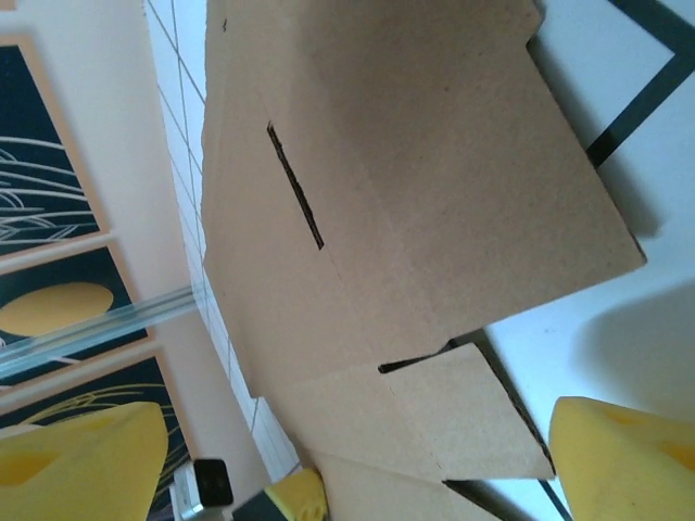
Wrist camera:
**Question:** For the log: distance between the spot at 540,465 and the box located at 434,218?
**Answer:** 7.7 cm

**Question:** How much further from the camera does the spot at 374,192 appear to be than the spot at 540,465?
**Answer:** 3.1 cm

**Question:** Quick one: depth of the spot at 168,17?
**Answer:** 32.8 cm

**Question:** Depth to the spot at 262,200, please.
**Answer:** 26.3 cm

